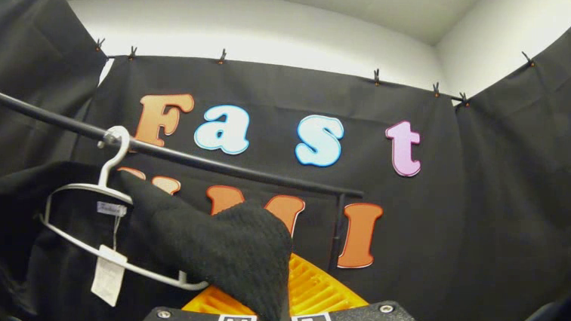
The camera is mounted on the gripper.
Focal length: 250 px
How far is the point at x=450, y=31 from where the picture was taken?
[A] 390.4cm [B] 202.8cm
[B] 202.8cm
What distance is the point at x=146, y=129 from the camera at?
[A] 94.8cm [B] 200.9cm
[A] 94.8cm
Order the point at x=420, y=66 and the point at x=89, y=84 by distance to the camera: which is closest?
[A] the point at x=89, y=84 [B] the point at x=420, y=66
[A] the point at x=89, y=84
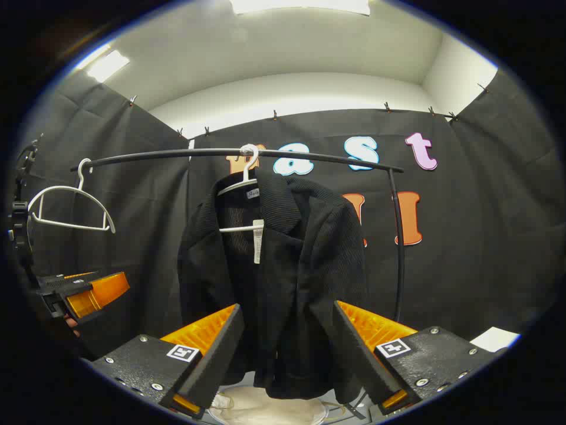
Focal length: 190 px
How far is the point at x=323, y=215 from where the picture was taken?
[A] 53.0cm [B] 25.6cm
[B] 25.6cm
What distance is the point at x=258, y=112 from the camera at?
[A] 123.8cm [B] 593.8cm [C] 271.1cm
[A] 123.8cm
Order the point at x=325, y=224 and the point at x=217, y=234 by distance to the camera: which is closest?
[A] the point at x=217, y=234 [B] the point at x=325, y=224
[B] the point at x=325, y=224
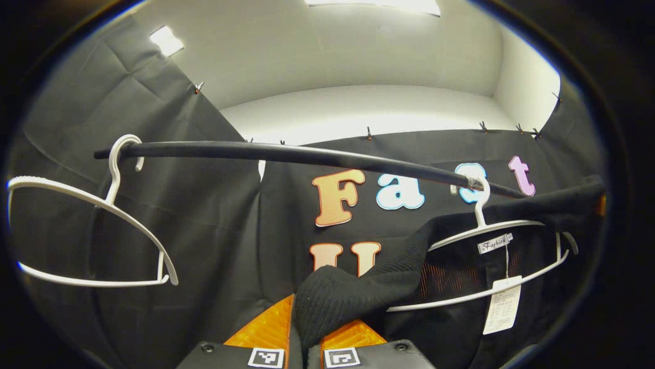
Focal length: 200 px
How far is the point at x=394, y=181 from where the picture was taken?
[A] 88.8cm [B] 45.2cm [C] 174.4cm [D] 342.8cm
[A] 88.8cm
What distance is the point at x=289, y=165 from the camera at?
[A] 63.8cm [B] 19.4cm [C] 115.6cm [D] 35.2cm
[C] 115.6cm
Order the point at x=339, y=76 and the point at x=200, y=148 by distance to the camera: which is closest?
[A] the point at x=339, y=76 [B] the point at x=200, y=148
[B] the point at x=200, y=148
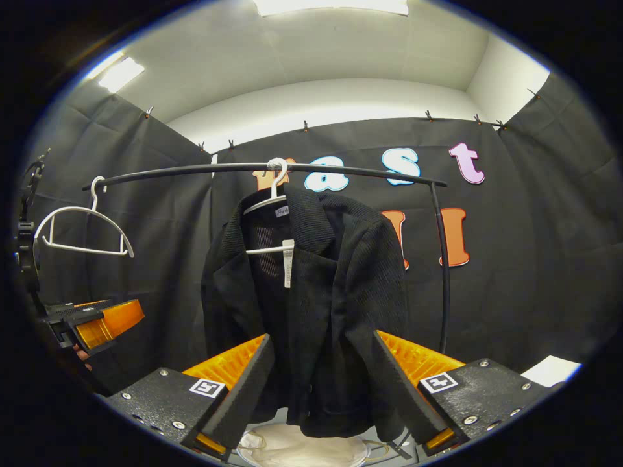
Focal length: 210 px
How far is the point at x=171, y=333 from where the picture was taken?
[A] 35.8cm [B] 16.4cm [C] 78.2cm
[C] 78.2cm
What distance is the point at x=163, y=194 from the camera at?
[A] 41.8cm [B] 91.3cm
[B] 91.3cm
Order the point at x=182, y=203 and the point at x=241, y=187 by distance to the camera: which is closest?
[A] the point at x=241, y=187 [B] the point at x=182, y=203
[B] the point at x=182, y=203
